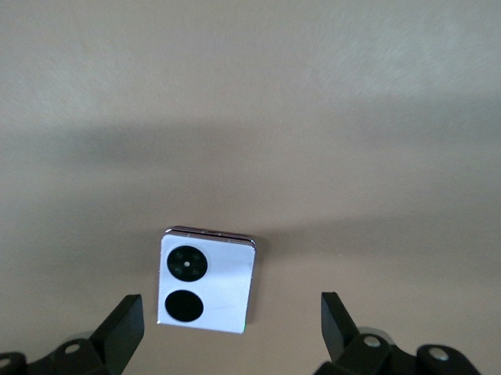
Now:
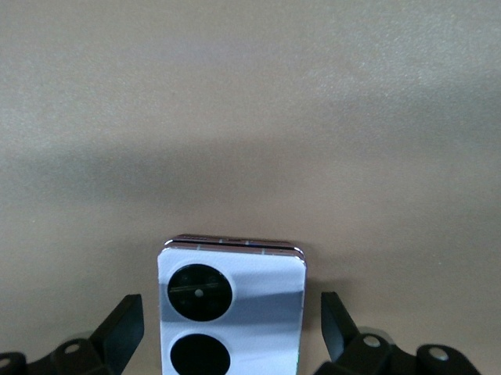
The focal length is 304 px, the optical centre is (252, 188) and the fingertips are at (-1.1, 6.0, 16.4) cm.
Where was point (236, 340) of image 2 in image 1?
[207, 295]
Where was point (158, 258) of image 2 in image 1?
[161, 240]
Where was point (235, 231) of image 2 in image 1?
[212, 226]
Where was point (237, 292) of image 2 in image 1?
[210, 265]
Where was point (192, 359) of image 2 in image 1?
[178, 306]
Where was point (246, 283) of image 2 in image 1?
[217, 260]
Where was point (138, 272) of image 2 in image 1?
[146, 249]
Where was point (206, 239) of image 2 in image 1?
[193, 230]
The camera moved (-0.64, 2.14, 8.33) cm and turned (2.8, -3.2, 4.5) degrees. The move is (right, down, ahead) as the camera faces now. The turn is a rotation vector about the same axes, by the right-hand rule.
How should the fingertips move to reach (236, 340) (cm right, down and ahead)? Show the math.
In image 1: (207, 295)
Lens distortion: small
Without the rotation = (207, 295) rotated by (-2.8, 3.2, -4.5) degrees = (233, 314)
Parallax in y = 314 - 340 = -26 px
Pixels from centre = 314 - 188 = 126 px
Depth = (focal length * move down - pixels from centre * move ahead) / parallax = (304 * 2.14 - 126 * 8.33) / (-26) = (650.56 - 1049.58) / (-26) = -399.02 / (-26) = 15.3 cm
Right of the camera = (x - centre x) * depth / focal length = (236 - 252) * 15.3 / 304 = -0.8 cm
Down from the camera = (y - centre y) * depth / focal length = (340 - 188) * 15.3 / 304 = 7.6 cm
From the fingertips = (right, down, depth) - fingertips = (-0.8, 7.6, 15.3) - (-1.1, 6.0, 16.4) = (0.3, 1.6, -1.1) cm
If I closed now, would that point be between the fingertips? maybe
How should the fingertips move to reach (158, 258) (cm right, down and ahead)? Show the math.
In image 1: (161, 240)
Lens distortion: small
Without the rotation = (161, 240) rotated by (-2.8, 3.2, -4.5) degrees = (183, 261)
Parallax in x = 183 - 158 = 25 px
Pixels from centre = 183 - 252 = -69 px
Depth = (focal length * move right - pixels from centre * move ahead) / parallax = (304 * (-0.64) - (-69) * 8.33) / 25 = (-194.56 - (-574.77)) / 25 = 380.21 / 25 = 15.2 cm
Right of the camera = (x - centre x) * depth / focal length = (158 - 252) * 15.2 / 304 = -4.7 cm
Down from the camera = (y - centre y) * depth / focal length = (258 - 188) * 15.2 / 304 = 3.5 cm
From the fingertips = (right, down, depth) - fingertips = (-4.7, 3.5, 15.2) - (-1.1, 6.0, 16.4) = (-3.6, -2.5, -1.2) cm
If I closed now, would that point be between the fingertips? no
